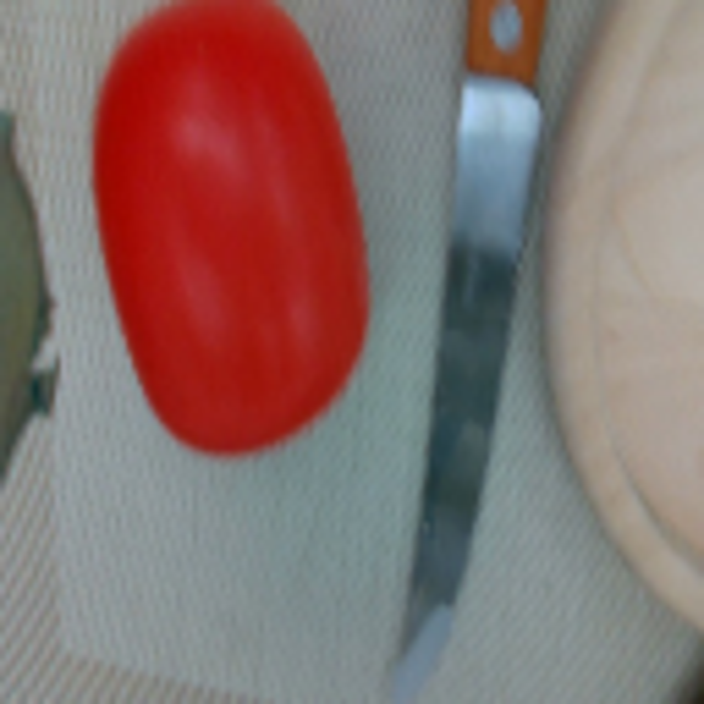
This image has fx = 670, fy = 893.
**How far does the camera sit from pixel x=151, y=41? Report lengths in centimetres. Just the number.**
12.7

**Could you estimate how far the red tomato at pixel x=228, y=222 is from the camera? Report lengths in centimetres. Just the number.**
12.8

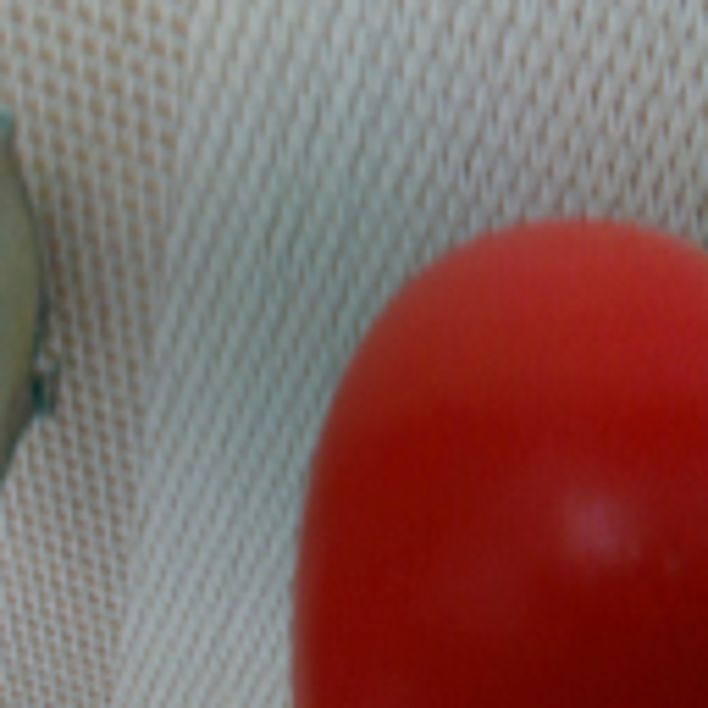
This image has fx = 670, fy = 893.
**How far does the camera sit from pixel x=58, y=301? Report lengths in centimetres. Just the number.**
7.4

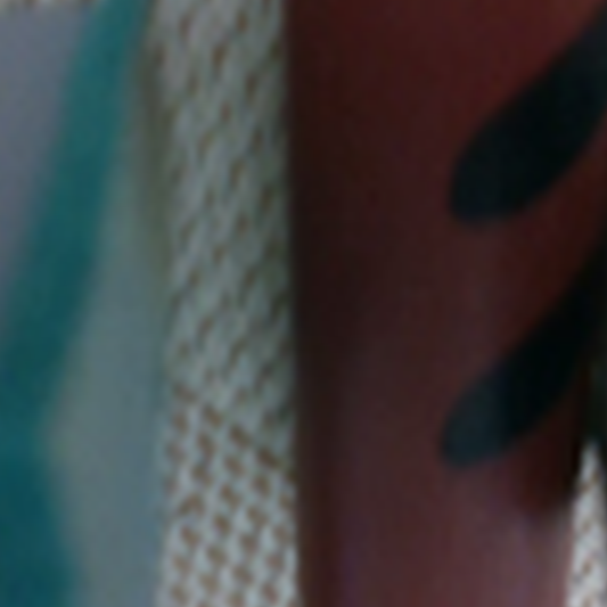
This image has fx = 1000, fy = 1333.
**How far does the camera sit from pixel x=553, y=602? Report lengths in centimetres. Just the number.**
6.2

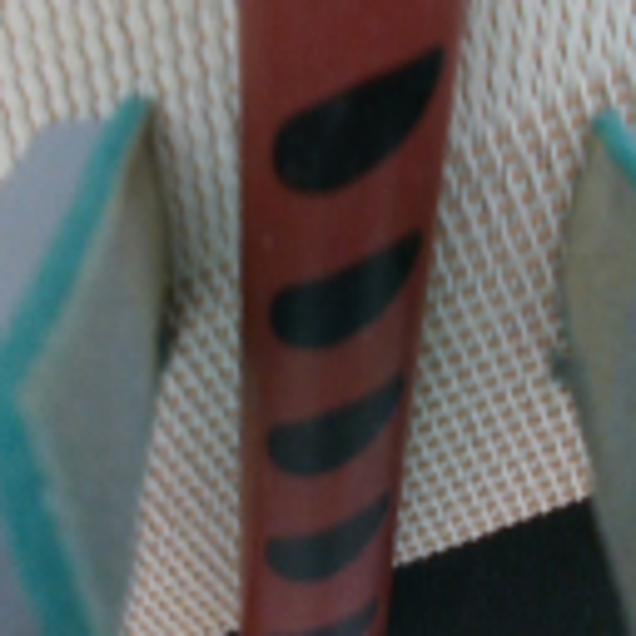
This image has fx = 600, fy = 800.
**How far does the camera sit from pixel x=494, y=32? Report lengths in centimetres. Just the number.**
6.9

